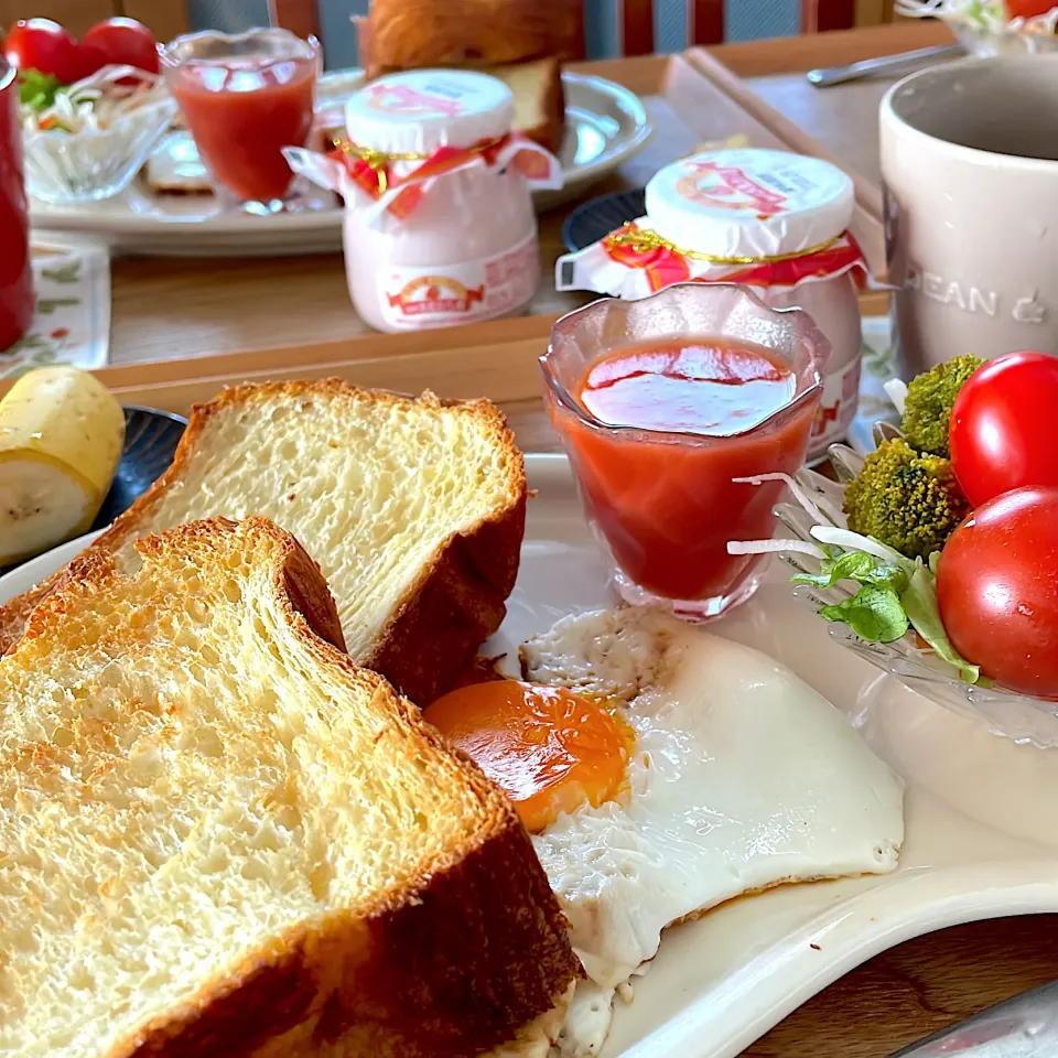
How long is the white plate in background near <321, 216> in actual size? 211 millimetres
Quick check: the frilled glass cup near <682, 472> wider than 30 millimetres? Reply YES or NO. YES
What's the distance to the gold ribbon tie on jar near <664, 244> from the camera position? 501 millimetres
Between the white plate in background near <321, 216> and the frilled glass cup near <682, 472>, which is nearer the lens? the frilled glass cup
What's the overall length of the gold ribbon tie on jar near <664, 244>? 61 millimetres
